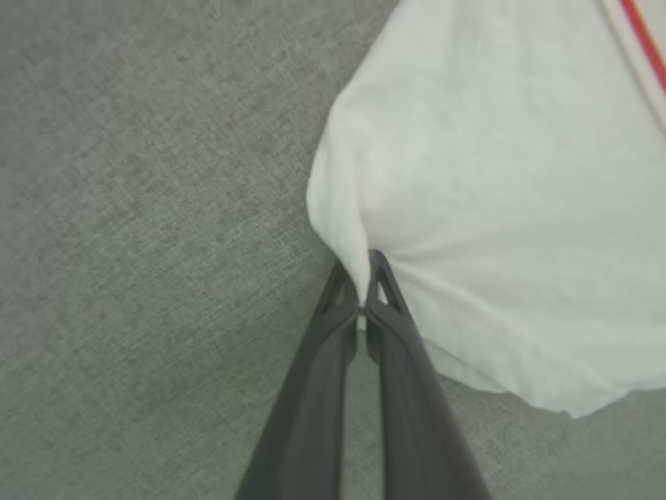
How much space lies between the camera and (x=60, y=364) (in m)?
0.105

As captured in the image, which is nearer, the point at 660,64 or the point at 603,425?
the point at 660,64

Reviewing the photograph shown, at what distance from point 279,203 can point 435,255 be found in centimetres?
4.7

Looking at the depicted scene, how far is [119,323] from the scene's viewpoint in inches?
4.02

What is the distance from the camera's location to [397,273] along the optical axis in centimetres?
9.9

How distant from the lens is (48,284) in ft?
0.326

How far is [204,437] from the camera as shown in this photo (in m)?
0.112

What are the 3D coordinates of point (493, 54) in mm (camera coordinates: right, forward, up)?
(44, 87, 53)

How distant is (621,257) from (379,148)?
0.082 meters

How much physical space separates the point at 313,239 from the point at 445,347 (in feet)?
0.169

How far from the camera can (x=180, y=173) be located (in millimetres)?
92

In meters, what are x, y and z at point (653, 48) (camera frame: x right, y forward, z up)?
(0.091, 0.086, 0.057)

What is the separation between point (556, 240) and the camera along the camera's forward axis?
0.097 m

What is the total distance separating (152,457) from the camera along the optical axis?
11.3 cm

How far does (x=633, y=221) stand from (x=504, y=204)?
0.042m

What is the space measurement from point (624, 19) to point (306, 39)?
89 millimetres

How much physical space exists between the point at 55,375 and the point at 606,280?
173 mm

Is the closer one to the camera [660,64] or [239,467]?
[660,64]

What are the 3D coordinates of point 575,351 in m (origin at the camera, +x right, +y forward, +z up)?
(0.076, 0.103, -0.032)

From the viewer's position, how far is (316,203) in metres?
0.093
